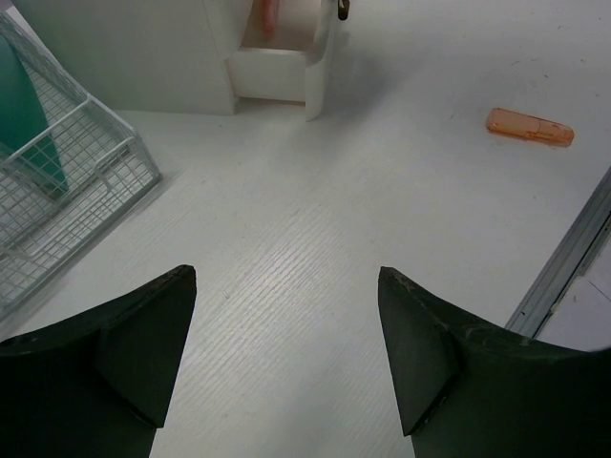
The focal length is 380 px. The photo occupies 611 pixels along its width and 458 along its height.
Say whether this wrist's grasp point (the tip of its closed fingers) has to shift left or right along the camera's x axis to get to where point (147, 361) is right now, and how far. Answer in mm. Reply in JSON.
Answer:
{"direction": "left", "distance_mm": 37}

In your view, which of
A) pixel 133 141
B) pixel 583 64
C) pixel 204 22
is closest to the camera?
pixel 204 22

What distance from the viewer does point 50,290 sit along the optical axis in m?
0.35

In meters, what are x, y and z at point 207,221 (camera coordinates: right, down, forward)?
(-0.089, -0.011, 0.367)

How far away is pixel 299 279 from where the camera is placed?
34.3 centimetres

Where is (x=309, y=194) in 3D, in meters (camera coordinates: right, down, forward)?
(0.011, -0.038, 0.375)

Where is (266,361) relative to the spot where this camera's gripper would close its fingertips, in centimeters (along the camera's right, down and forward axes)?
(-2.1, 9.2, 16.7)

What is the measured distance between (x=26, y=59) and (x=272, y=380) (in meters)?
0.47

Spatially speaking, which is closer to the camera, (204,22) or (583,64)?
(204,22)

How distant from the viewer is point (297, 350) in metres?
0.32

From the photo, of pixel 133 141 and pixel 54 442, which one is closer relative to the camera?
pixel 54 442

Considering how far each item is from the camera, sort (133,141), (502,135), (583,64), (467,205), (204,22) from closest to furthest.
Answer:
(204,22) < (133,141) < (467,205) < (502,135) < (583,64)

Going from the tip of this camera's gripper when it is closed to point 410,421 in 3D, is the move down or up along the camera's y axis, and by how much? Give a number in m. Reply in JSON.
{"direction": "down", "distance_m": 0.036}

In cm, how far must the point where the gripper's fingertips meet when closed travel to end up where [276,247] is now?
20.6

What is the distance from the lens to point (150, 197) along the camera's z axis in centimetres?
37.9

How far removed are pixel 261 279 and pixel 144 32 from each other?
236 millimetres

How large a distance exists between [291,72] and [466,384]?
349mm

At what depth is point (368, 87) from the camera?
42.4cm

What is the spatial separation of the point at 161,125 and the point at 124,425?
0.38m

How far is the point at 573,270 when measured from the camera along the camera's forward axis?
337 millimetres

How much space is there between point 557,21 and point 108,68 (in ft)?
1.70

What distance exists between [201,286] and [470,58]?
1.298ft

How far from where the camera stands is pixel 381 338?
1.055 ft

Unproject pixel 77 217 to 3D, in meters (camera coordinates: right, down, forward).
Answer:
(-0.197, -0.014, 0.332)

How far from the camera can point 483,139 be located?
1.288 feet

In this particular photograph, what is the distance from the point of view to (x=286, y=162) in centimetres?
39.0

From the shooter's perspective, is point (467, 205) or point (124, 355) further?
point (467, 205)
